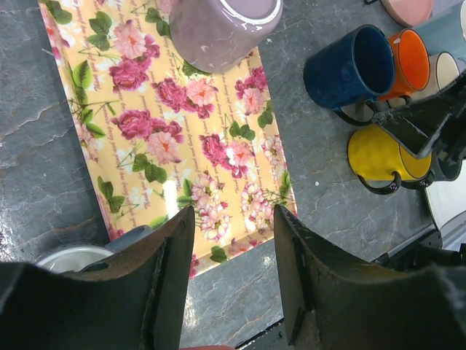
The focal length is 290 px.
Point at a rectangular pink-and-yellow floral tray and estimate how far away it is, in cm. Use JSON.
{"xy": [175, 136], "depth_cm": 29.0}
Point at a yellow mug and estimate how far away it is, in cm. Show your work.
Pixel: (377, 158)
Opposite edges: (348, 144), (425, 186)
Span in the image = sqrt((425 - 348)^2 + (186 - 144)^2) = 88 px
Physical span ≈ 12.8 cm
Depth = focal length * physical span / span in the image = 290 * 12.8 / 88 = 42.2 cm
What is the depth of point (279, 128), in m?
0.372
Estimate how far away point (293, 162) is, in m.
0.380
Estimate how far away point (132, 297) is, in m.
0.059
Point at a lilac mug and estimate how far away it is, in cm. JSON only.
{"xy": [214, 33], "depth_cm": 25.2}
